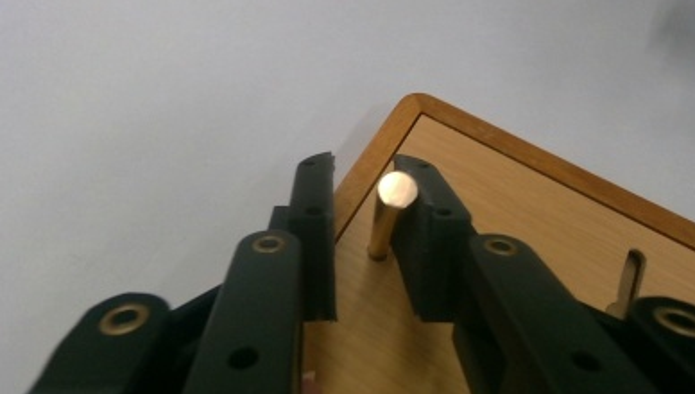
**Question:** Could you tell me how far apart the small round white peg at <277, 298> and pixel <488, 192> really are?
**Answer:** I can't answer that: there isn't a small round white peg in the photo.

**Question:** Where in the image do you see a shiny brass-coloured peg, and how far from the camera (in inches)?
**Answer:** <387, 217>, 3.6 inches

